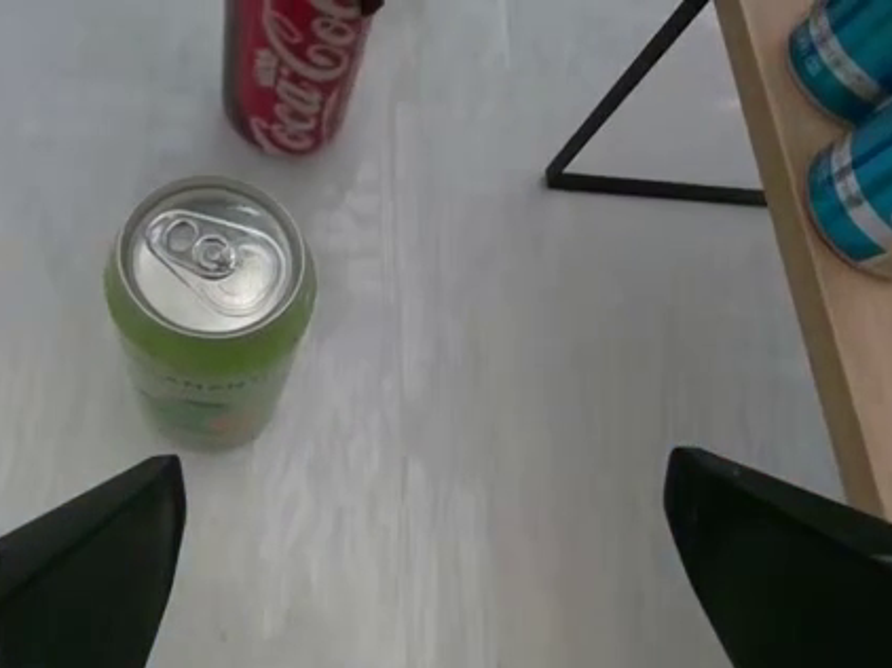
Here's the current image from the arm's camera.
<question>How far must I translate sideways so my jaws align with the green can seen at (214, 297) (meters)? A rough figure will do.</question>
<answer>left 0.05</answer>
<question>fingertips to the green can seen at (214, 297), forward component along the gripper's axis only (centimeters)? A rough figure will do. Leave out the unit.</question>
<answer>11</answer>
